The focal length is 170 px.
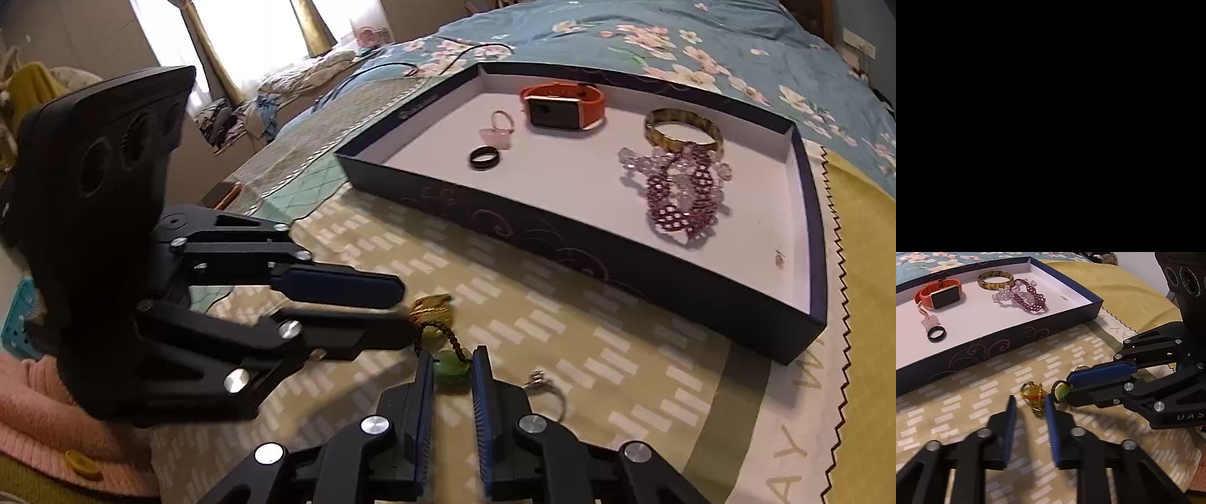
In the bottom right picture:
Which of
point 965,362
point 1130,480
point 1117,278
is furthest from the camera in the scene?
point 1117,278

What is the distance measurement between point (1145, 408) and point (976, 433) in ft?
0.317

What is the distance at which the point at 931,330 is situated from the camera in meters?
0.151

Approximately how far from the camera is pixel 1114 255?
132.1 cm

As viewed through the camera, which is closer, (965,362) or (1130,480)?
(1130,480)

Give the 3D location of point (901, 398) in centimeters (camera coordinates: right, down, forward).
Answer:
(-12.8, 2.4, 10.7)

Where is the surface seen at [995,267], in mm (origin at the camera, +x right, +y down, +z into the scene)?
(-96, -195, 246)

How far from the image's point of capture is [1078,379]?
0.466 ft

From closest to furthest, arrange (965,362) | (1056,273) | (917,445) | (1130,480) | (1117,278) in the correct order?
(1130,480)
(917,445)
(965,362)
(1056,273)
(1117,278)

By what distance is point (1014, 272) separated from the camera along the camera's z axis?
27.2 centimetres

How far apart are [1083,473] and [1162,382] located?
7.6 centimetres

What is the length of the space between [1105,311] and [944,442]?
27.9cm

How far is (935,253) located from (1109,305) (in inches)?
29.18

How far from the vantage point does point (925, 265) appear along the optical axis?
339mm

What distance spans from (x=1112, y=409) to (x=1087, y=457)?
0.096 metres

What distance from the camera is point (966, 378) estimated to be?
0.138 metres

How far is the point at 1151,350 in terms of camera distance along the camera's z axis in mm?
130

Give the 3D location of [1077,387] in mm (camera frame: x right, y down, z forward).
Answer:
(21, 8, 130)

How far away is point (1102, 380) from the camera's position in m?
0.125

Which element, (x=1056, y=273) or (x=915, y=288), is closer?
(x=915, y=288)

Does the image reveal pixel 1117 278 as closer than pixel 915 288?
No

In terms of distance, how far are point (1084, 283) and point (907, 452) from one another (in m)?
0.381

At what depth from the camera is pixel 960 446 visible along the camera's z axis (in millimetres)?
68
